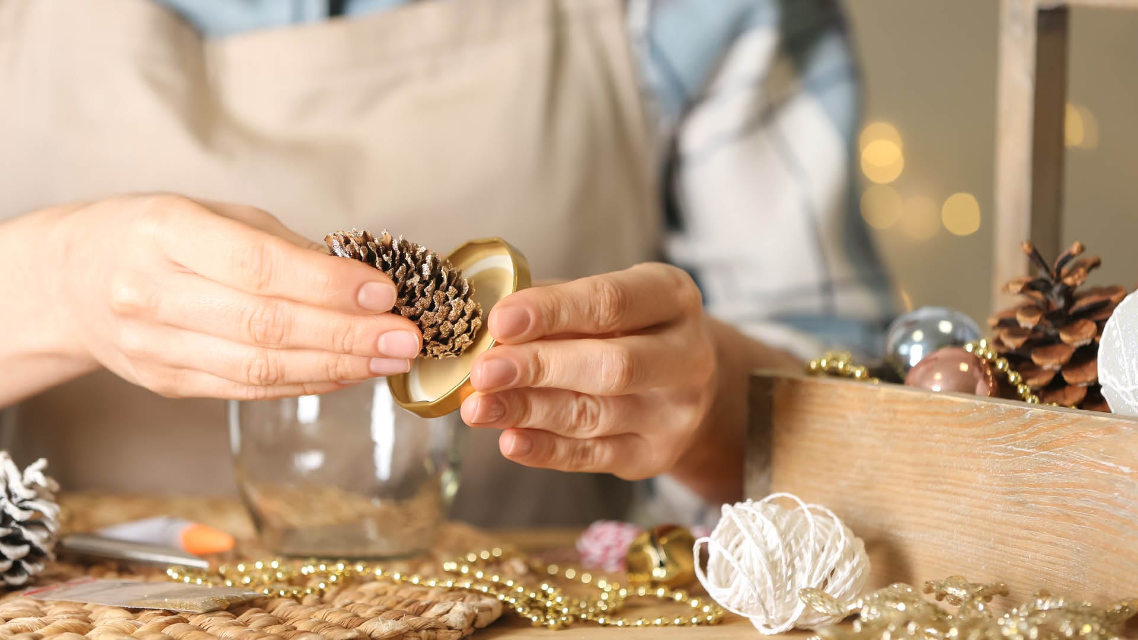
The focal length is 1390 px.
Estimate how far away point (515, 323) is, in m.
0.428
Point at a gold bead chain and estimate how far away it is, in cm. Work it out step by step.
Pixel: (471, 579)
Endpoints: (166, 569), (722, 610)
Span in pixels = √((722 − 166)² + (610 − 569)²) = 558 px
Physical span ≈ 19.7 cm
Depth = focal length × physical span ÷ span in pixels = 1390 × 19.7 ÷ 558 = 49.1 cm
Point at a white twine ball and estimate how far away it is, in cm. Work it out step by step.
Pixel: (780, 562)
Endpoints: (697, 562), (868, 564)
Span in pixels = √((868 − 697)² + (564 − 562)²) = 171 px
Physical span ≈ 5.5 cm
Depth = focal length × physical span ÷ span in pixels = 1390 × 5.5 ÷ 171 = 44.7 cm
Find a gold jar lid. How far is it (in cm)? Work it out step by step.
Pixel: (455, 373)
Endpoints: (419, 413), (508, 243)
Span in pixels = √((508 − 419)² + (413 − 243)²) = 192 px
Physical span ≈ 6.4 cm
Depth = focal length × physical span ÷ span in pixels = 1390 × 6.4 ÷ 192 = 46.3 cm
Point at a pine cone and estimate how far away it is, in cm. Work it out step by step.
Pixel: (1057, 329)
Endpoints: (1058, 403), (1063, 252)
Span in pixels = √((1063 − 1058)² + (403 − 252)²) = 151 px
Physical span ≈ 5.2 cm
Depth = focal length × physical span ÷ span in pixels = 1390 × 5.2 ÷ 151 = 47.9 cm
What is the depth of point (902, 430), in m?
0.470
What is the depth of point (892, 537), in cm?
47.5
